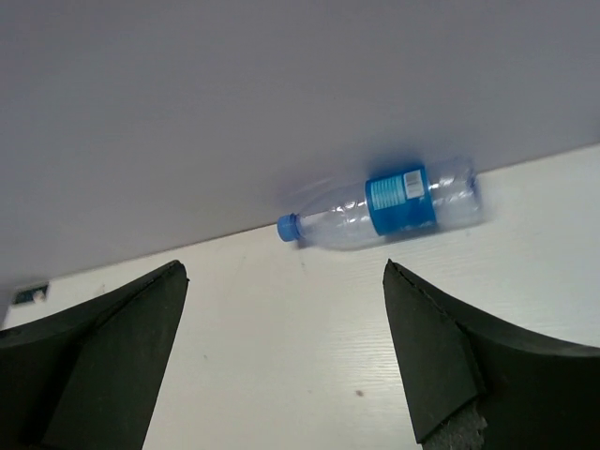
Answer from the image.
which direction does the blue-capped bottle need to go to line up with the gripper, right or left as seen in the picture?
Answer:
left
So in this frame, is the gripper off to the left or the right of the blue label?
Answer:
left
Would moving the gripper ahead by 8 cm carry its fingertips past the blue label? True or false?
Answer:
false
